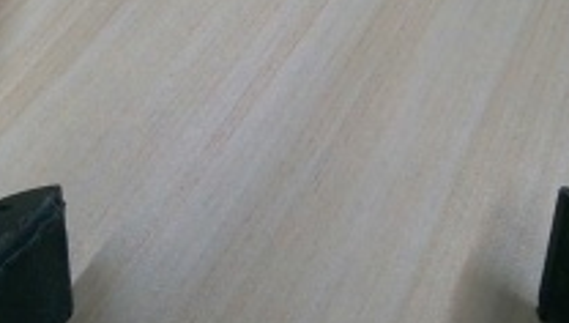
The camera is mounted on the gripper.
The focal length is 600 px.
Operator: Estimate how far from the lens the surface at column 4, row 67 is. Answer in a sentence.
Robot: The surface at column 4, row 67 appears at a camera distance of 12.6 cm.
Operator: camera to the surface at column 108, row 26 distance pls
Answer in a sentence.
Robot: The image puts the surface at column 108, row 26 at a depth of 13.3 cm.
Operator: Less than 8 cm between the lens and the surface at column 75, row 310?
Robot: no
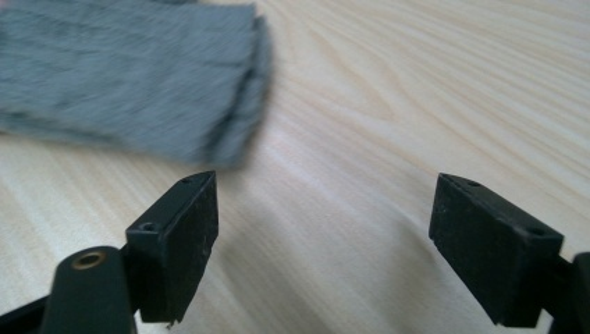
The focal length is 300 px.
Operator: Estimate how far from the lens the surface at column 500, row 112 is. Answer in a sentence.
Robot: The surface at column 500, row 112 appears at a camera distance of 13.7 cm.
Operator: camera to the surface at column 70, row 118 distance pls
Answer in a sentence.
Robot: The image puts the surface at column 70, row 118 at a depth of 12.8 cm.
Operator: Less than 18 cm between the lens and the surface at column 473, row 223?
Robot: yes
